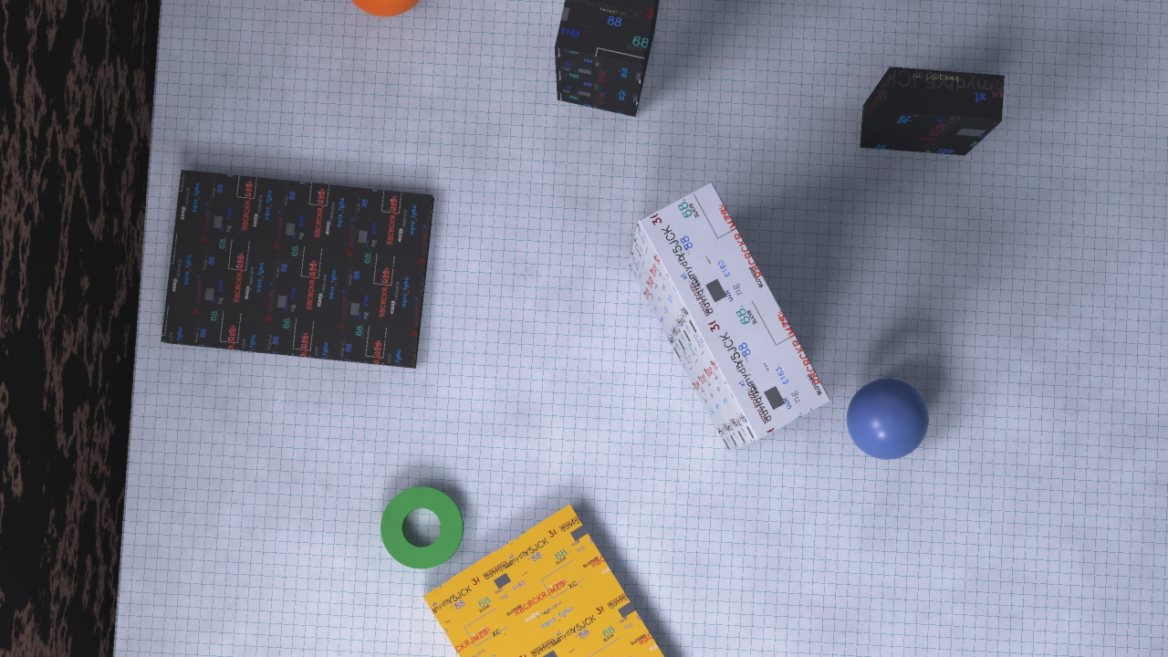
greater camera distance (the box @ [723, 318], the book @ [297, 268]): the book
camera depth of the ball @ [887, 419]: 1.79 metres
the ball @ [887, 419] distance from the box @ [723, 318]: 0.28 metres
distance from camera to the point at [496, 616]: 1.82 metres
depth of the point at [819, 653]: 1.84 metres
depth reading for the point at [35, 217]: 2.10 metres
